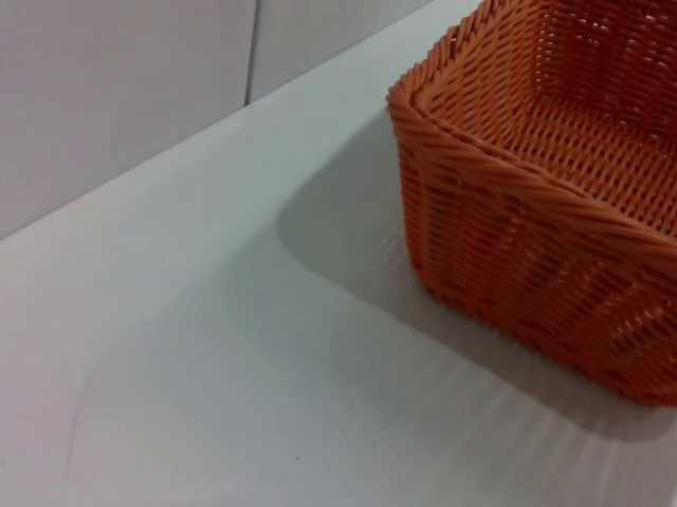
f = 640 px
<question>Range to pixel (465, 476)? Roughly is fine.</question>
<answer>24 centimeters.</answer>
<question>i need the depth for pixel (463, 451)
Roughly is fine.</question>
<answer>25 centimeters.</answer>
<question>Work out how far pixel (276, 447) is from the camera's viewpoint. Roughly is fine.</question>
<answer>24 centimeters.</answer>
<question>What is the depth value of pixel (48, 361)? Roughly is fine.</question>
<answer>24 centimeters.</answer>
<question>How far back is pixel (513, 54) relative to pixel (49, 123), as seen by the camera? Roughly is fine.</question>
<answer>11 centimeters.</answer>
